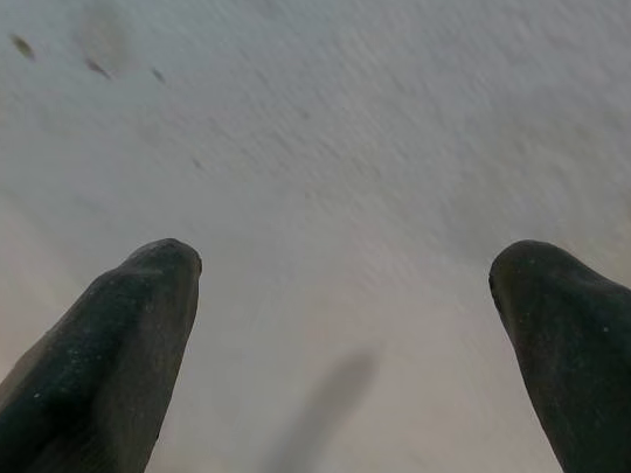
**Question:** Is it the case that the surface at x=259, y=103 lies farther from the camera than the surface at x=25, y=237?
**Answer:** No.

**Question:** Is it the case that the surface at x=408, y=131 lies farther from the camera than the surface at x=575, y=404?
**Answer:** Yes.

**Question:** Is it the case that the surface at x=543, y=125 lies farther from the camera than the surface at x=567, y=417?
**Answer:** Yes.

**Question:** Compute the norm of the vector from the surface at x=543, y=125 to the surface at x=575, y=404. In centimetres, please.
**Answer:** 7.5 cm.

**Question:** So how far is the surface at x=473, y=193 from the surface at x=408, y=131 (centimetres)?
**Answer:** 2.6 cm.

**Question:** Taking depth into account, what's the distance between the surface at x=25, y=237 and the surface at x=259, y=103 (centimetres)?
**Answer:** 17.5 cm.

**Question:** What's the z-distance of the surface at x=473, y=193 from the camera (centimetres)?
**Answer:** 14.0 cm.

